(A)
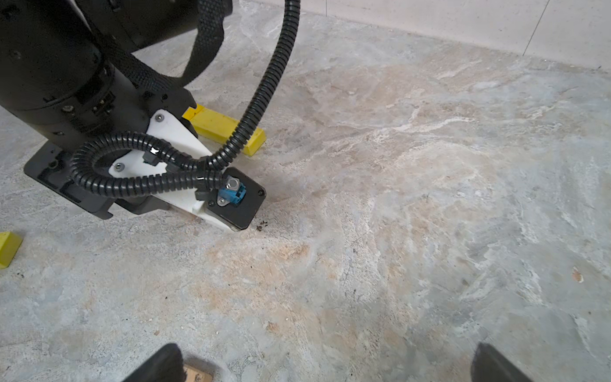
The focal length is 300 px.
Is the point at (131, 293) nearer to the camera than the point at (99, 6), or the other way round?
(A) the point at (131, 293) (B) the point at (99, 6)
B
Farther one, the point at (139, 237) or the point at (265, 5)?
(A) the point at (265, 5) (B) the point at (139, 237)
A
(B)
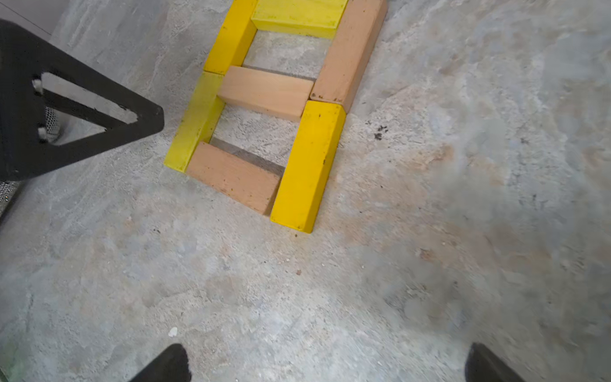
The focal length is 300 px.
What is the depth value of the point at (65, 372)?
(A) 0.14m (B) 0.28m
B
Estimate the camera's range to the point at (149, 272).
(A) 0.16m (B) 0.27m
B
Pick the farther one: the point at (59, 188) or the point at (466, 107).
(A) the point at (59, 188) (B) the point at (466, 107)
A
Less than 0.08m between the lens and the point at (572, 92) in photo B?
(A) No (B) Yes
A
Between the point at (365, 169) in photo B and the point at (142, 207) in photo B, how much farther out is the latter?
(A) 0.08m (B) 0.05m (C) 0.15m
A
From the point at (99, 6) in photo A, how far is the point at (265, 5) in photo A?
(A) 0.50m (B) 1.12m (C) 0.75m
A
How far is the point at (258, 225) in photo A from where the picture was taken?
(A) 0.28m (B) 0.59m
A
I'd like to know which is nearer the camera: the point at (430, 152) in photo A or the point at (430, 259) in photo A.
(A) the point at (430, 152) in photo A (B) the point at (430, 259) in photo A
B
